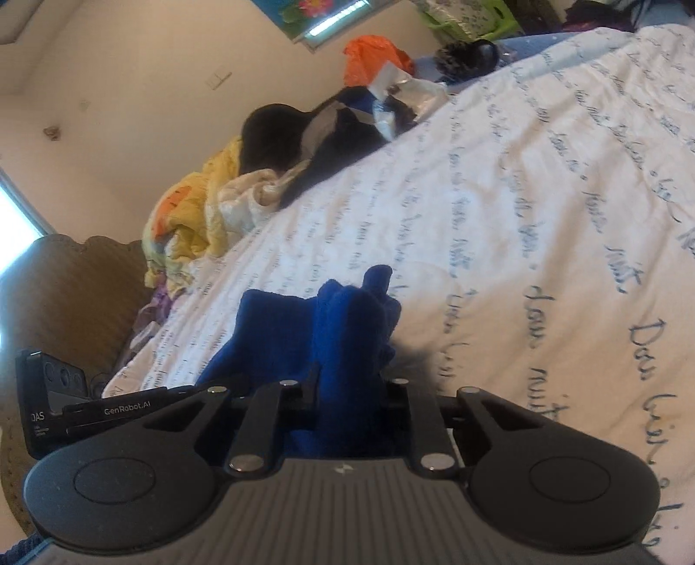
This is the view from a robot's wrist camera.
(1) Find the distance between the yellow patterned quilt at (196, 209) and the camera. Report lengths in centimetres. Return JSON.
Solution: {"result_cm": 97.8}
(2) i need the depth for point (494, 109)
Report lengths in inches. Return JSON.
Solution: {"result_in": 16.1}
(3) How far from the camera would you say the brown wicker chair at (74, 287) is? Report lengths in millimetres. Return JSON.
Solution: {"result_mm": 1274}
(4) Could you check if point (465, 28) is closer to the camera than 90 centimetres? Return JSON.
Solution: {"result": false}
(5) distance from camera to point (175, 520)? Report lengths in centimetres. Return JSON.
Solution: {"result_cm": 3.7}
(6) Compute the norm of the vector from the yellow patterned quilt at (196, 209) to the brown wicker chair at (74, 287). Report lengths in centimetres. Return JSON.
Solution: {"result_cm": 102.2}
